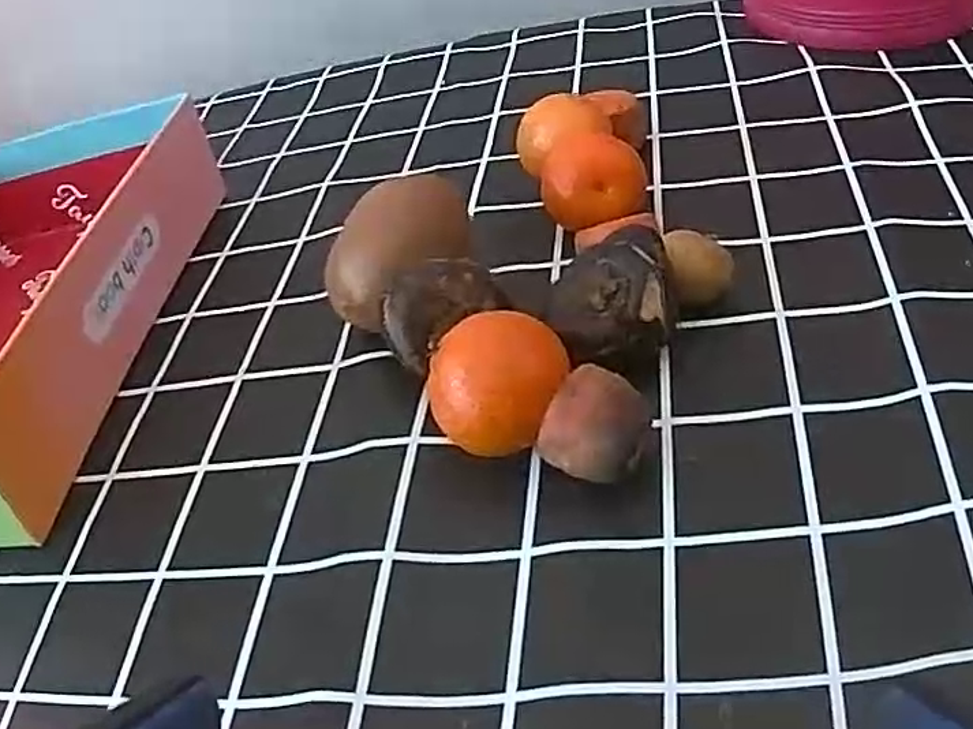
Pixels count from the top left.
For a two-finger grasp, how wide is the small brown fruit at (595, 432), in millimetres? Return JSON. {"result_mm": 29}
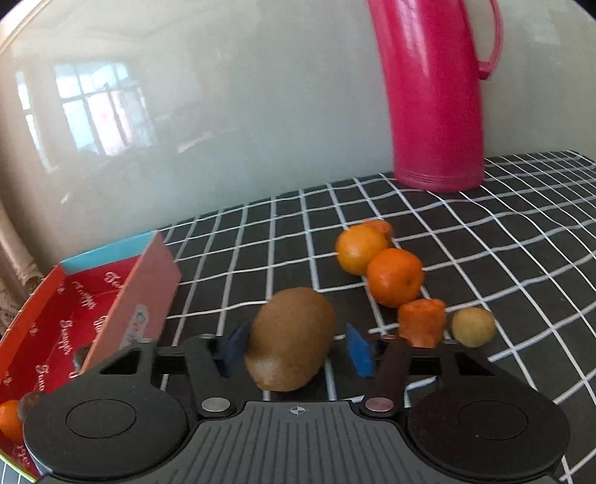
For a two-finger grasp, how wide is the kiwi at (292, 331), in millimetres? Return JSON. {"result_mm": 41}
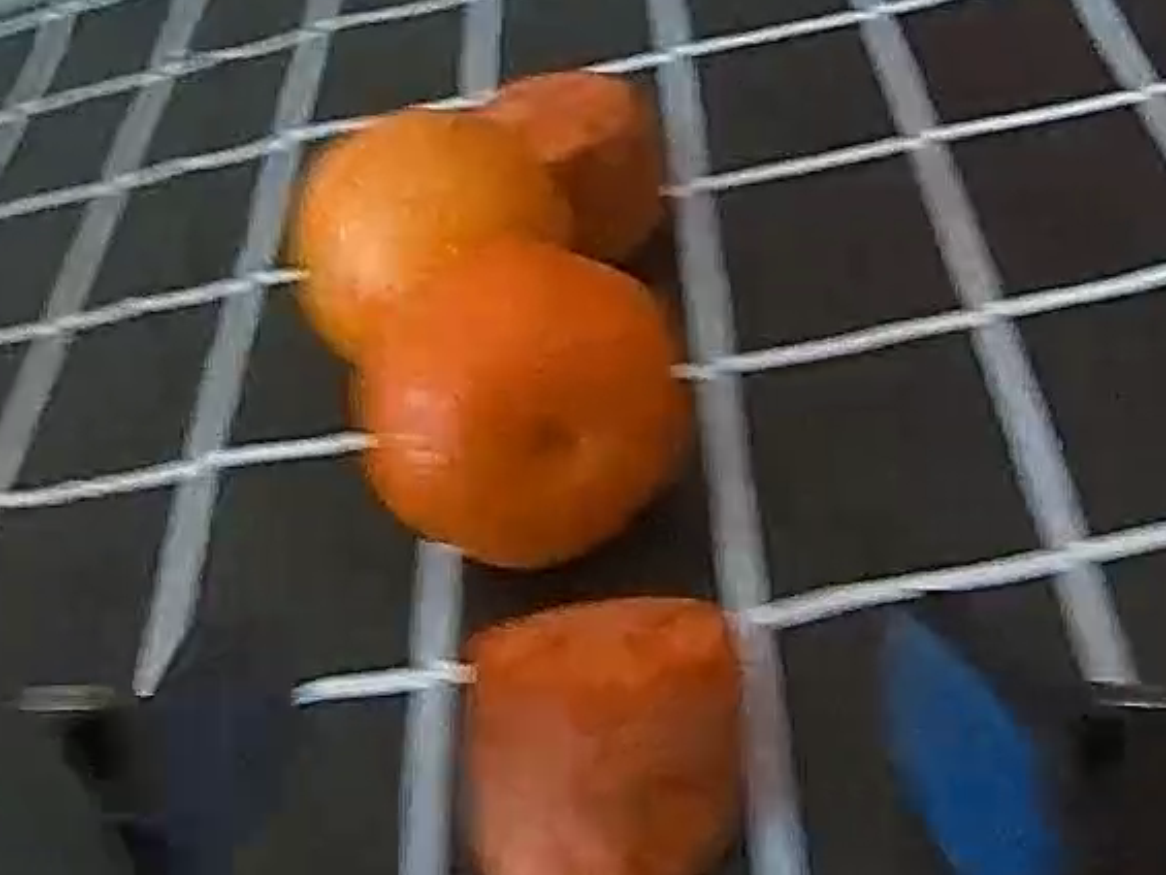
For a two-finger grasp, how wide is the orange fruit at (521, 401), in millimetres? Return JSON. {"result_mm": 39}
